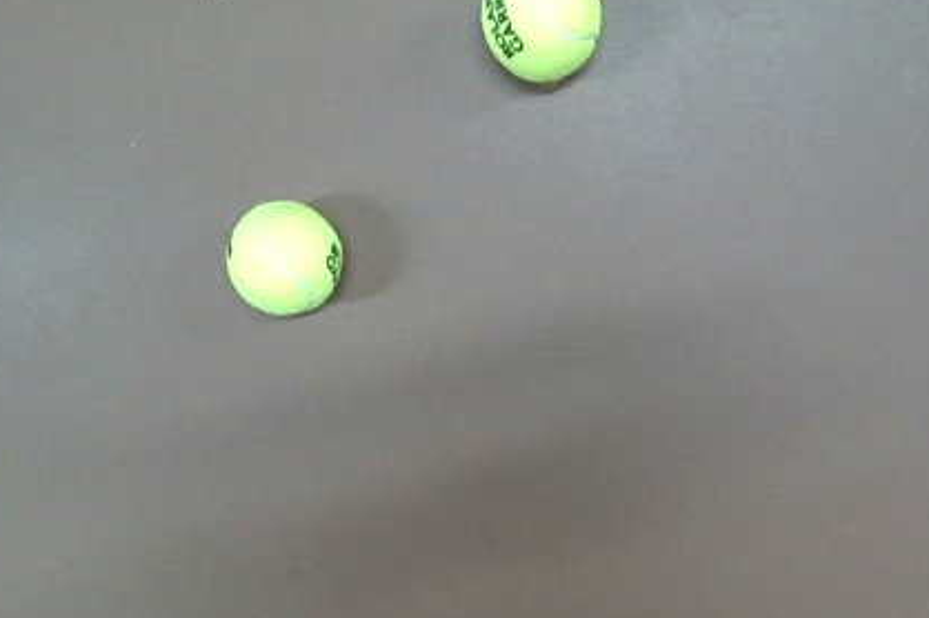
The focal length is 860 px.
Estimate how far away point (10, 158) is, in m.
0.543
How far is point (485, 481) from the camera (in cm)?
59.2
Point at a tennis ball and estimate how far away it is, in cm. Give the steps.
Position in the image: (538, 1)
Edge pixels: (483, 16), (601, 16)
Apparent size = 601 - 483 = 118 px
Real size ≈ 6.5 cm
Distance = focal length * real size / apparent size = 860 * 6.5 / 118 = 47.4 cm
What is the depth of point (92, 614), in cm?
62.5
